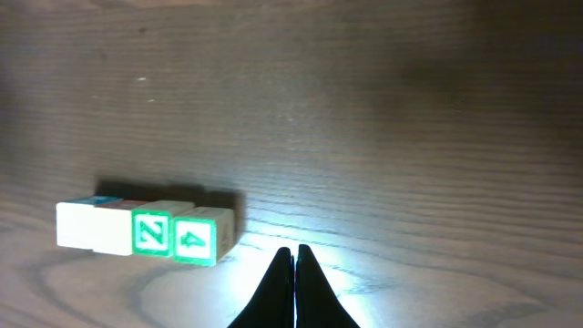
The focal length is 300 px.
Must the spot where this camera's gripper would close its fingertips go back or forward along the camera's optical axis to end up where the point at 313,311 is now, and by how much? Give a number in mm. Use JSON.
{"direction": "back", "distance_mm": 37}

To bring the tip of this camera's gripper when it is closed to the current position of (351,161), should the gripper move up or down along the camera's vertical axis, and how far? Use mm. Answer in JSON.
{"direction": "up", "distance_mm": 35}

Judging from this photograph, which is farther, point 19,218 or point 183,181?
point 19,218

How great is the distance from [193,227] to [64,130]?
0.148m

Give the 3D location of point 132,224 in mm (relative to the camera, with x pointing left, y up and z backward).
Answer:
(102, -40, -191)

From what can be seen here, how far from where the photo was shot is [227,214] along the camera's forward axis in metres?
0.198

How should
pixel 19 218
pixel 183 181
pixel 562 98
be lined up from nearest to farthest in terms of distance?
pixel 562 98 < pixel 183 181 < pixel 19 218

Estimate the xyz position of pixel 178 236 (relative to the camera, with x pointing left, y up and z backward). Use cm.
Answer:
(6.9, -4.6, -18.4)

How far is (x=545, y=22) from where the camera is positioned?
0.537ft

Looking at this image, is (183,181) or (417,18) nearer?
(417,18)

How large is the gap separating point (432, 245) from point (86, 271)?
262 mm

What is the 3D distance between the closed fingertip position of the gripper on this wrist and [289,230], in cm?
10.7

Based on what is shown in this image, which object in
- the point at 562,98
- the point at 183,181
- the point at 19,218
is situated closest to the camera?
the point at 562,98

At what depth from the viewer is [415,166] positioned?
18.2 cm

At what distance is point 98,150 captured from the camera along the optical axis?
0.229m

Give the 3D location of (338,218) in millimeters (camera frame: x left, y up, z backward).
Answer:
(-32, -36, -194)

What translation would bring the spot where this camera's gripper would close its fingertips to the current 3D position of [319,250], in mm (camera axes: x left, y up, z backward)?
(-21, -24, -103)

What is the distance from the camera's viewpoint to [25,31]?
9.33 inches

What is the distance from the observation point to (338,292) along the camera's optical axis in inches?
7.72

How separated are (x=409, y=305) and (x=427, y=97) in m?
0.131

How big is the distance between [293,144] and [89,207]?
0.144 m

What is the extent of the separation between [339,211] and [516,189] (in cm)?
10.4

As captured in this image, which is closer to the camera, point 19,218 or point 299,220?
point 299,220

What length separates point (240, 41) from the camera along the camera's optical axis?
7.90 inches

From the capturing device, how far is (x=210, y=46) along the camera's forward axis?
0.205 meters

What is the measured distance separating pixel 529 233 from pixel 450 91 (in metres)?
0.095

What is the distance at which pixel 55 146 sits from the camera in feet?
0.780
